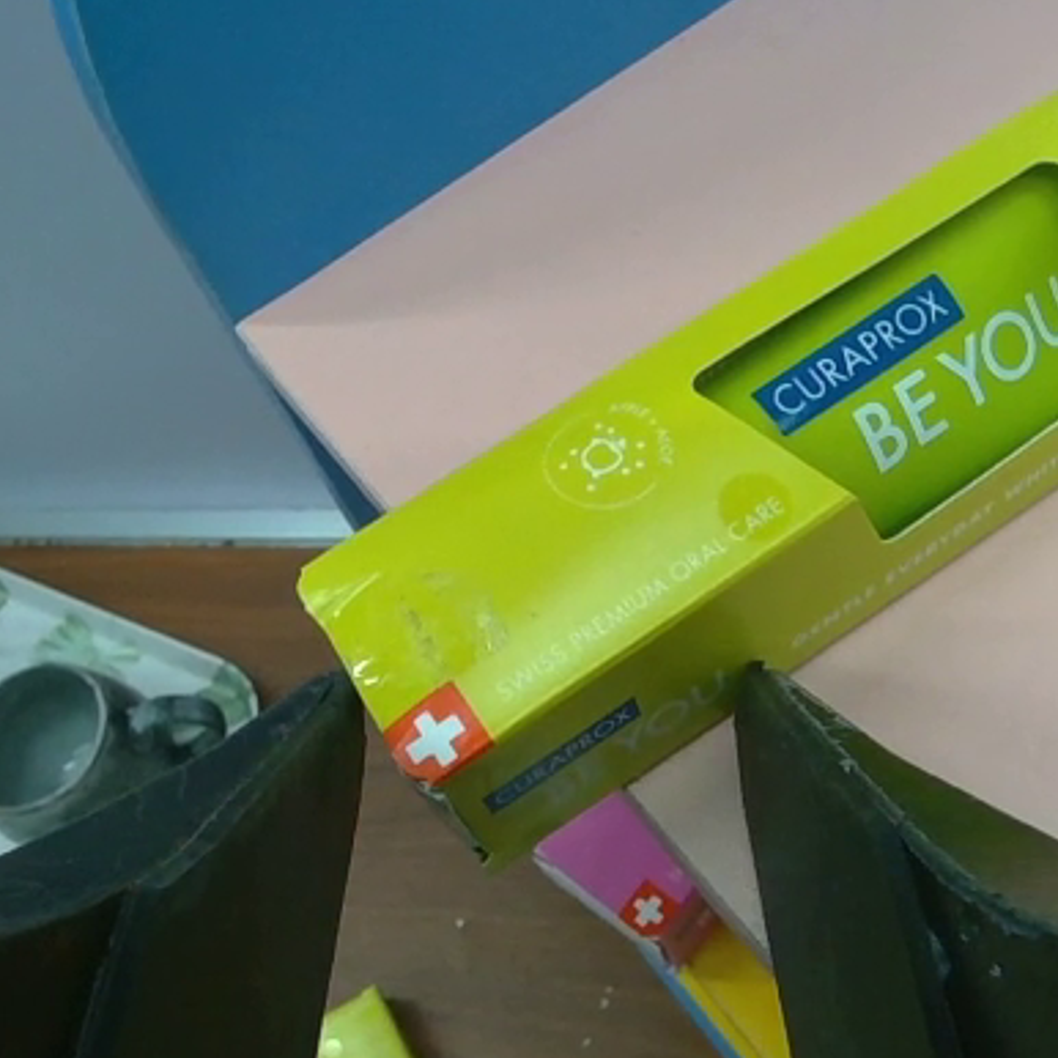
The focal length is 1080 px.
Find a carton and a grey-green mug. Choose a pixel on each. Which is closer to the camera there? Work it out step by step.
Carton: at (557, 612), depth: about 13.1 cm
Grey-green mug: at (58, 738), depth: about 56.5 cm
Comparison: 13.1 < 56.5
Closer to the camera: carton
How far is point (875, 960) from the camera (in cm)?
8.6
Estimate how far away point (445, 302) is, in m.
0.200
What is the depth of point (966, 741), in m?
0.146
